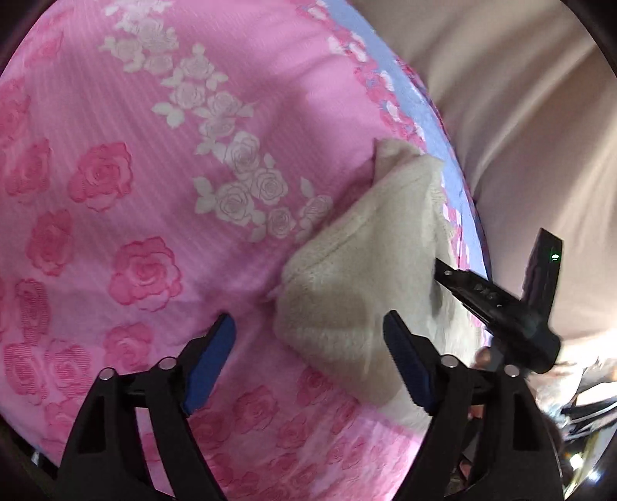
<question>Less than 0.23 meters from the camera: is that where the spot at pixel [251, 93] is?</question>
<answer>yep</answer>
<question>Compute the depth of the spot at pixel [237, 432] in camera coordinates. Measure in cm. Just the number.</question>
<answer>10.9</answer>
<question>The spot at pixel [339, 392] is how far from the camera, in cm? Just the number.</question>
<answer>16.4</answer>
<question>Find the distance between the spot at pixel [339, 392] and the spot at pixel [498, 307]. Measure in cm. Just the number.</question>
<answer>14.7</answer>
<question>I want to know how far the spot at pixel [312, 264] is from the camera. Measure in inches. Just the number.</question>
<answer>5.5</answer>
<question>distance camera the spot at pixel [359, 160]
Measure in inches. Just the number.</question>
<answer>7.9</answer>
